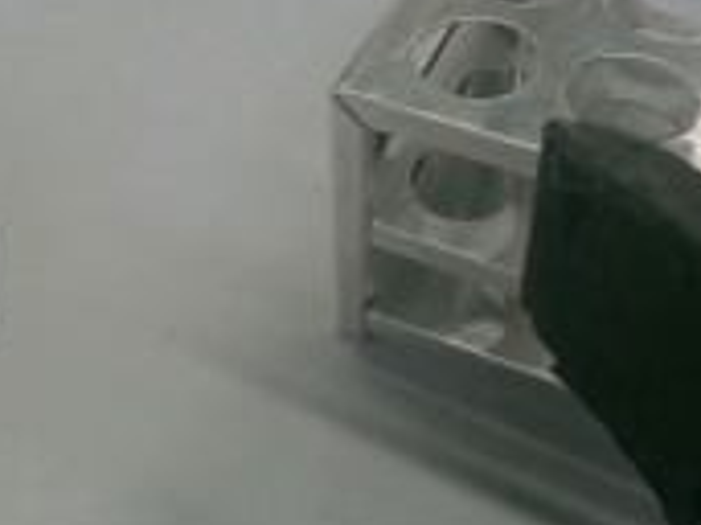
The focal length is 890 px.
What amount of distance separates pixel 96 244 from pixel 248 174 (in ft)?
0.139

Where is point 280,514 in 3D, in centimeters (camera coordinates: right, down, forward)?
(-1.4, 4.8, 17.5)

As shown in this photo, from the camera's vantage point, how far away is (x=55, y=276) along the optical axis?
0.676ft

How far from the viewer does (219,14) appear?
263mm

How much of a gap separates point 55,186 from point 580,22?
5.37 inches

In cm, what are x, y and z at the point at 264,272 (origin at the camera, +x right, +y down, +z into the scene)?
(-2.1, 0.2, 20.8)

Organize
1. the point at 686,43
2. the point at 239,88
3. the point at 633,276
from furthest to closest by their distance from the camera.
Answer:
the point at 239,88
the point at 686,43
the point at 633,276

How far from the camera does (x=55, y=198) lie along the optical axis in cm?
22.0

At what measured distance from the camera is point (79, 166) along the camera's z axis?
227 mm

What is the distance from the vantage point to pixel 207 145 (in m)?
0.231

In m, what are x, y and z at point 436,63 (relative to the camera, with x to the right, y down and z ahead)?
(0.013, -0.032, 0.146)

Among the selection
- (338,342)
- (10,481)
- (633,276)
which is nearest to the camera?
(633,276)

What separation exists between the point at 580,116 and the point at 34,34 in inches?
7.21

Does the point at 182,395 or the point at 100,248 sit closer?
the point at 182,395

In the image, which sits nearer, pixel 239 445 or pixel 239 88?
pixel 239 445

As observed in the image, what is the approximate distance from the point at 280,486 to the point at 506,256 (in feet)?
0.205

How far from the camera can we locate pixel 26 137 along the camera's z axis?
0.764 ft

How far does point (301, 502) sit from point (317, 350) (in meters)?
0.034

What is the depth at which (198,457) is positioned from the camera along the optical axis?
18.1 centimetres

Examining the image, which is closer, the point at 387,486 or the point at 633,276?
the point at 633,276

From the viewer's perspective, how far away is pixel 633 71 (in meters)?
0.143

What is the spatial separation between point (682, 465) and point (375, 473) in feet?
0.335

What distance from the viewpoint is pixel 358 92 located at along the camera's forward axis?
140 millimetres
